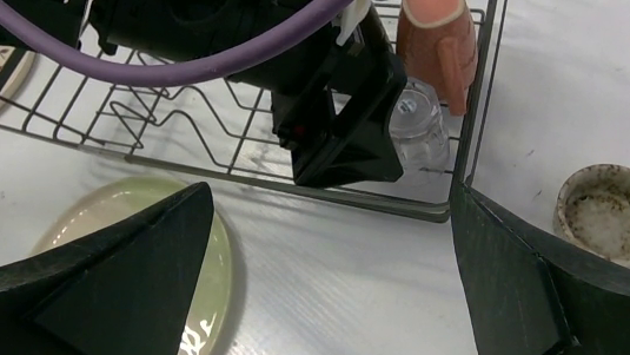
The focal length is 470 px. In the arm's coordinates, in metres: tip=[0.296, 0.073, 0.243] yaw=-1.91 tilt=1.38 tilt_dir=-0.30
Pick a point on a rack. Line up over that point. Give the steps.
Rack: at (207, 130)
Spot straight below the gripper: (405, 306)
Gap right in the picture ≈ -0.185 m
Gap up in the picture ≈ 0.170 m
Picture right, in the arm's axes = (cos(yaw), sin(yaw)) = (cos(-1.91), sin(-1.91)) = (-0.333, -0.943)
Picture up, in the arm's axes = (-sin(yaw), cos(yaw)) = (0.943, -0.333)
Move = gap right * picture right + gap up * picture up = -0.185 * (-0.333, -0.943) + 0.170 * (0.943, -0.333) = (0.222, 0.118) m
New position = tip + move = (0.296, 0.073) + (0.222, 0.118) = (0.518, 0.191) m
Distance to move = sqrt(0.222^2 + 0.118^2) = 0.251 m
Lined up before the move (within 0.02 m)? 0.251 >= 0.02, so no
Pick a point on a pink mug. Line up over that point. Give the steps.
Pink mug: at (437, 50)
Spot straight below the gripper: (405, 306)
Gap right in the picture ≈ 0.043 m
Gap up in the picture ≈ 0.165 m
Picture right, in the arm's axes = (cos(yaw), sin(yaw)) = (cos(-1.91), sin(-1.91)) = (-0.333, -0.943)
Picture up, in the arm's axes = (-sin(yaw), cos(yaw)) = (0.943, -0.333)
Move = gap right * picture right + gap up * picture up = 0.043 * (-0.333, -0.943) + 0.165 * (0.943, -0.333) = (0.141, -0.095) m
New position = tip + move = (0.296, 0.073) + (0.141, -0.095) = (0.437, -0.022) m
Distance to move = sqrt(0.141^2 + (-0.095)^2) = 0.170 m
Lined up before the move (within 0.02 m)? 0.170 >= 0.02, so no
